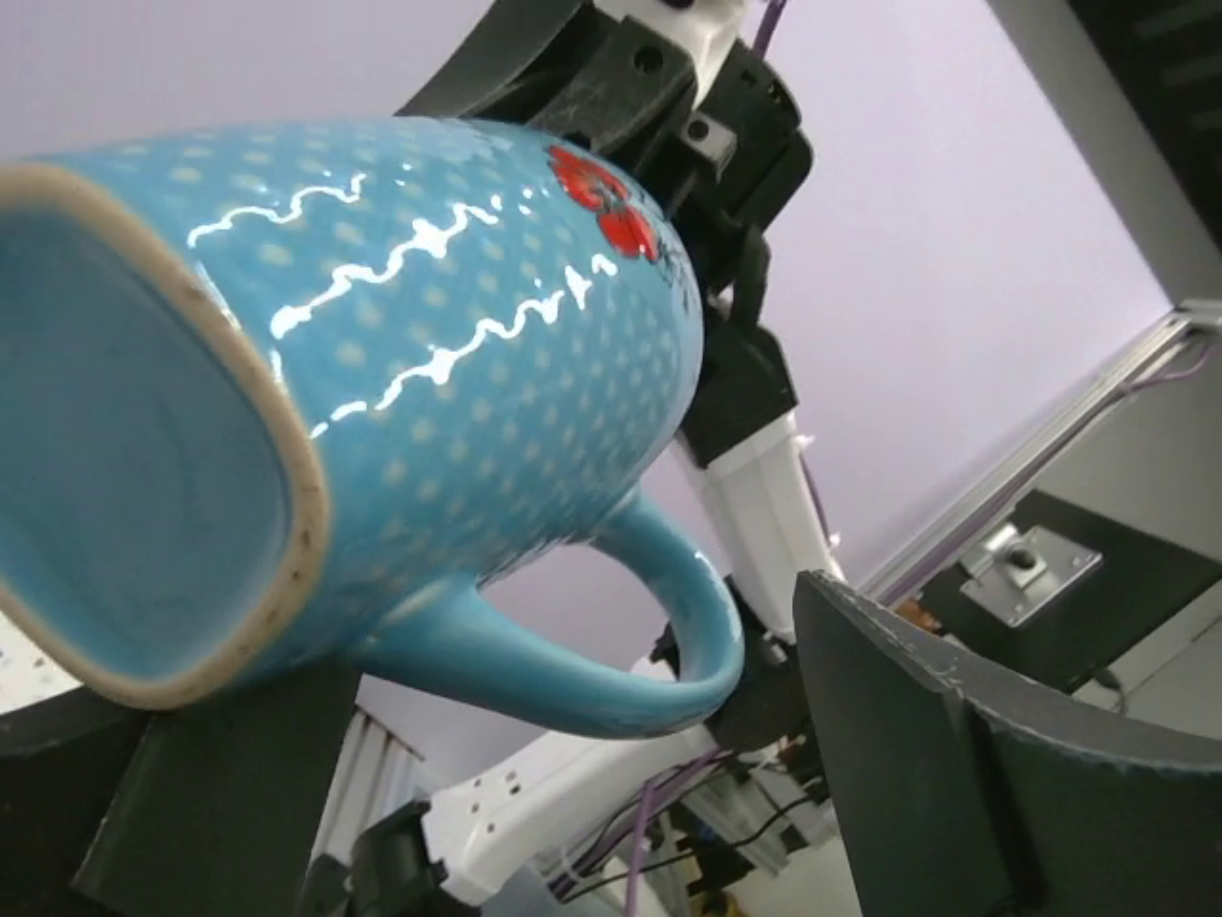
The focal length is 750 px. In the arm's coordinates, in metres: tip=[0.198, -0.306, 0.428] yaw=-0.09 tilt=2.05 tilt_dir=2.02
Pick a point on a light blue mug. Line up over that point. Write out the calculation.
Light blue mug: at (329, 371)
Going straight down, the gripper lands at: (582, 587)
Gap right in the picture ≈ -0.046 m
Gap up in the picture ≈ -0.072 m, ignoring height (the point only appears above the landing spot because of the viewpoint)
Picture right, in the arm's axes = (cos(yaw), sin(yaw)) = (cos(-0.09), sin(-0.09)) = (0.996, -0.090)
Picture up, in the arm's axes = (-sin(yaw), cos(yaw)) = (0.090, 0.996)
Move = gap right × picture right + gap up × picture up = -0.046 × (0.996, -0.090) + (-0.072) × (0.090, 0.996) = (-0.052, -0.068) m
Target = tip + move = (0.198, -0.306) + (-0.052, -0.068) = (0.146, -0.374) m
Length of the move = √((-0.052)² + (-0.068)²) = 0.086 m
Lined up to begin with (within 0.02 m)? 0.086 ≥ 0.02, so no
